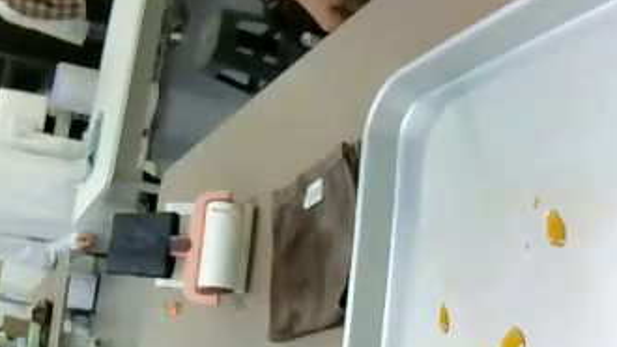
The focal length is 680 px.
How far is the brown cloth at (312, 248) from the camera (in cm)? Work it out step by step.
Real size ≈ 16.3 cm
Opposite edges: (310, 332), (316, 164)
Size in pixels = √((316 - 310)² + (332 - 164)²) = 168 px
Distance = focal length · real size / size in pixels = 680 · 16.3 / 168 = 66.0 cm
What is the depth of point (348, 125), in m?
0.637
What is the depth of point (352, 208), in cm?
58.7
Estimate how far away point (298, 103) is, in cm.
75.6
